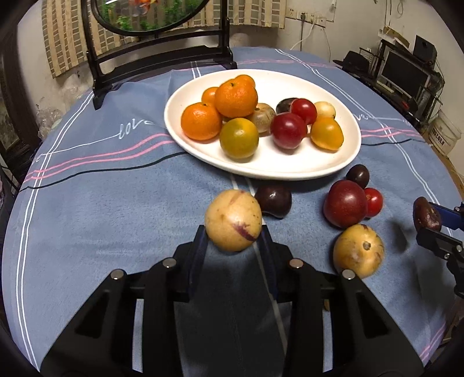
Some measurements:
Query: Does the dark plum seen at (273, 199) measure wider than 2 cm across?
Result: Yes
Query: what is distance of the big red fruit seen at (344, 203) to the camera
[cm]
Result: 11.9
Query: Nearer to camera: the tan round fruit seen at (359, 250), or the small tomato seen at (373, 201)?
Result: tan round fruit
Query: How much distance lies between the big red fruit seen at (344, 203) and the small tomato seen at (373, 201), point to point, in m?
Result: 0.044
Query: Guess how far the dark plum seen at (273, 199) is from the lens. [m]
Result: 0.133
